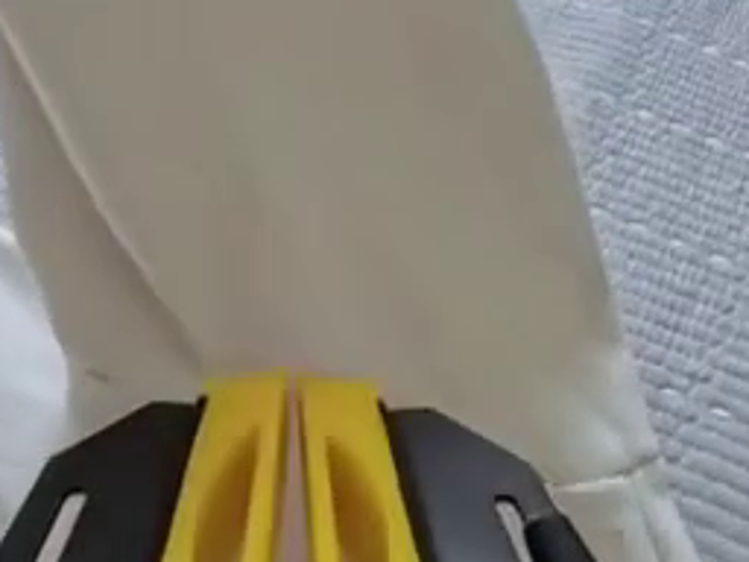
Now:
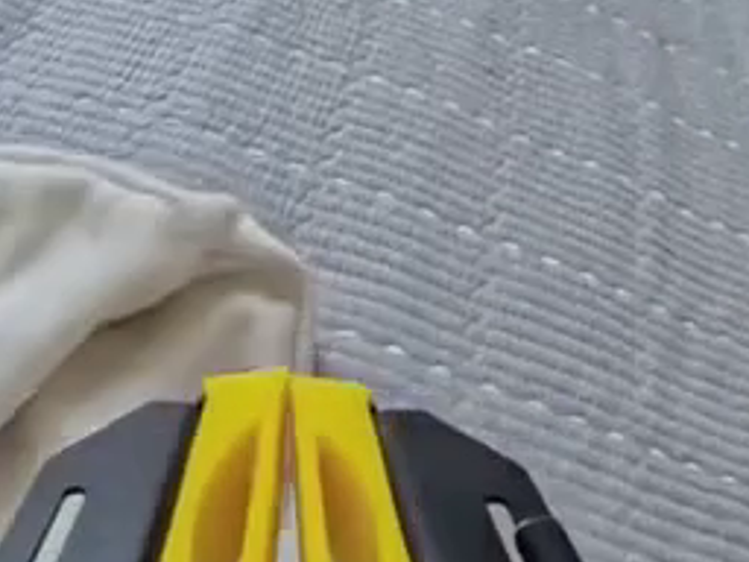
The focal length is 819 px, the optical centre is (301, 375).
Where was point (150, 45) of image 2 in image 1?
[689, 295]
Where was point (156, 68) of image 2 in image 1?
[699, 329]
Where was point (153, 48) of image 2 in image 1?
[692, 299]
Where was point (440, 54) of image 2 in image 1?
out of view
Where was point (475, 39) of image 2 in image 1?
out of view
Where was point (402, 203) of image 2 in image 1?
out of view
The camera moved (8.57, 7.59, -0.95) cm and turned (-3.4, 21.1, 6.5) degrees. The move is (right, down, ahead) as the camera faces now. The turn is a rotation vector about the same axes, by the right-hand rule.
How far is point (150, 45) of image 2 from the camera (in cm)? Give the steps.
Same point in image 1: (689, 295)
Lens distortion: too large to triangulate
Depth ≈ 30.7 cm
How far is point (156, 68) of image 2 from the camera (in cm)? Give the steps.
Same point in image 1: (699, 329)
Lens distortion: too large to triangulate
Depth ≈ 30.0 cm
